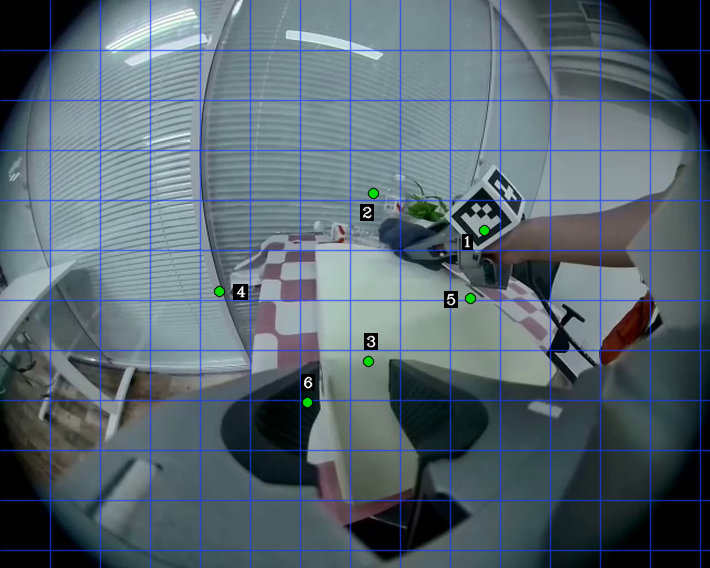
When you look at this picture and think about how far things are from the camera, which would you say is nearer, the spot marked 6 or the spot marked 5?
spot marked 6
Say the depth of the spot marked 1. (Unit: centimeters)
16.3
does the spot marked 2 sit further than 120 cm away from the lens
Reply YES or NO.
NO
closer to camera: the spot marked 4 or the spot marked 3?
spot marked 3
